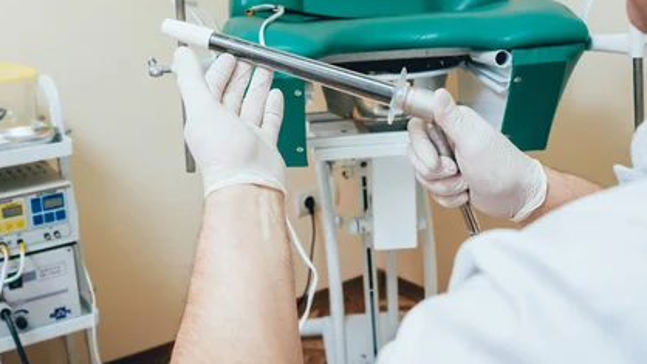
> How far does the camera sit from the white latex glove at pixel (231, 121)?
From the viewpoint of this photo, the white latex glove at pixel (231, 121) is 0.867 metres away.
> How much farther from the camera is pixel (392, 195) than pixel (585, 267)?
From the viewpoint, pixel (392, 195) is farther than pixel (585, 267) by approximately 0.638 metres.
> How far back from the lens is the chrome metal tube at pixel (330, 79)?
Seen from the camera, the chrome metal tube at pixel (330, 79) lies at a depth of 0.852 metres.
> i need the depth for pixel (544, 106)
As far as I can tell, pixel (544, 106) is 1.128 metres from the camera.
